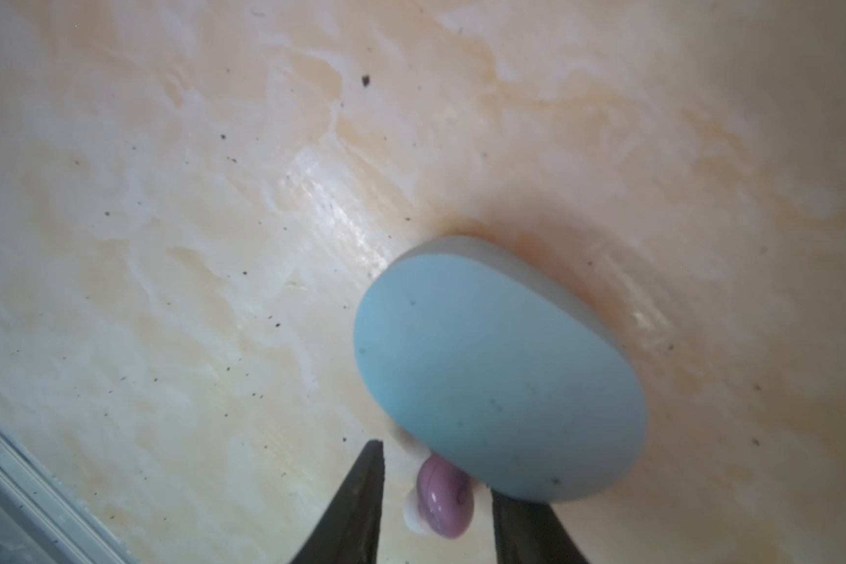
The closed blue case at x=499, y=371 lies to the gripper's right.
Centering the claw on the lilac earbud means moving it 0.1 inches right and 0.2 inches down.
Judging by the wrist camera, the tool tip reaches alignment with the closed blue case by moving up.
